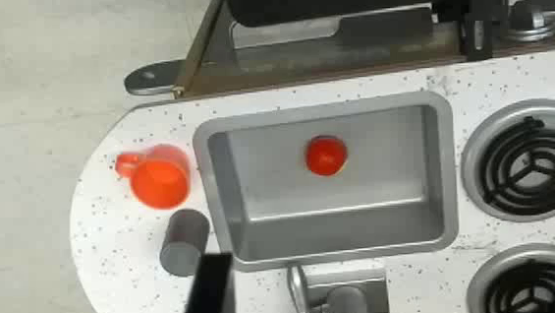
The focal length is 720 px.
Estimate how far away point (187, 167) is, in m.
0.72
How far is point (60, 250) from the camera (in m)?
1.48
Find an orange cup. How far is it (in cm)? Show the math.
Location: (156, 167)
Edges: (122, 176), (189, 176)
Size in pixels = 189 - 122 = 67 px
Actual size ~ 7.0 cm
Distance from the camera = focal length * actual size / size in pixels = 720 * 7.0 / 67 = 75.2 cm
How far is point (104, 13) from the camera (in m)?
1.21
